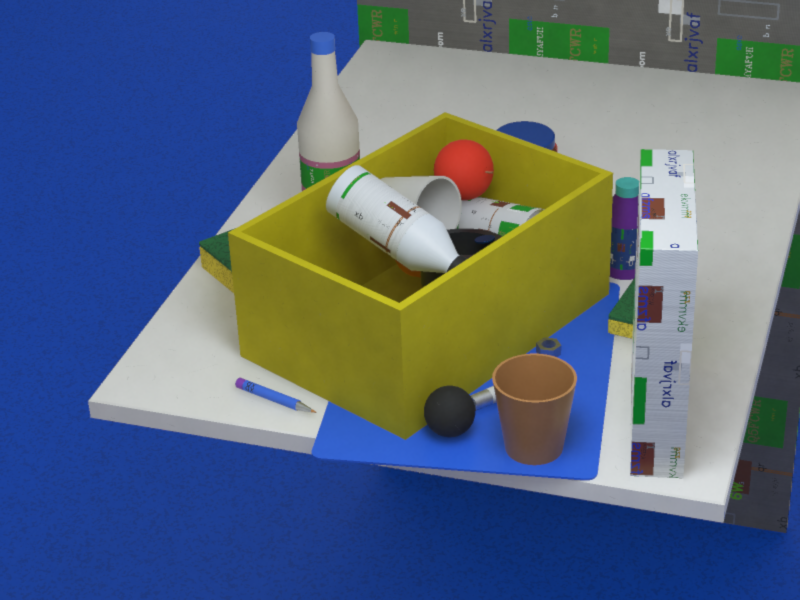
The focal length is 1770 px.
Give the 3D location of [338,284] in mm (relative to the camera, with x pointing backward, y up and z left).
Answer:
(-1908, 17, 66)

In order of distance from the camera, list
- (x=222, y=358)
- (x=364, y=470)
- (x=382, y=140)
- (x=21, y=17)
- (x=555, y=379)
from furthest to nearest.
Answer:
(x=21, y=17) → (x=364, y=470) → (x=382, y=140) → (x=222, y=358) → (x=555, y=379)

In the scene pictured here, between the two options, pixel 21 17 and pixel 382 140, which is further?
pixel 21 17

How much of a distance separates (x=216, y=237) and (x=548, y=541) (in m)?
1.115

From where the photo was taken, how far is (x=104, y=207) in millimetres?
4185

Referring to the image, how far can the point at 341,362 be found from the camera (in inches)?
77.39

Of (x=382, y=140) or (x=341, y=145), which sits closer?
(x=341, y=145)

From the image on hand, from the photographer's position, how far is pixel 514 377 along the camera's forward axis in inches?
75.55

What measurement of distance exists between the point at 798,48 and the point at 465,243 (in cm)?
79.8

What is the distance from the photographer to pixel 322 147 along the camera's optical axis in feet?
7.131

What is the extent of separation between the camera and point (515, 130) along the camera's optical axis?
91.22 inches

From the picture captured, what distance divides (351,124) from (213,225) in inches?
76.95

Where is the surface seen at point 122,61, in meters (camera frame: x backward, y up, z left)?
(-4.869, 0.655, 0.762)

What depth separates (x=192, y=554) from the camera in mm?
3125

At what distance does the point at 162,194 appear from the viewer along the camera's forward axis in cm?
422.9

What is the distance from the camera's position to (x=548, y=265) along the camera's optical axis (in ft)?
6.730

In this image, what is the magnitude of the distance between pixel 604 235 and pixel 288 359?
411 mm
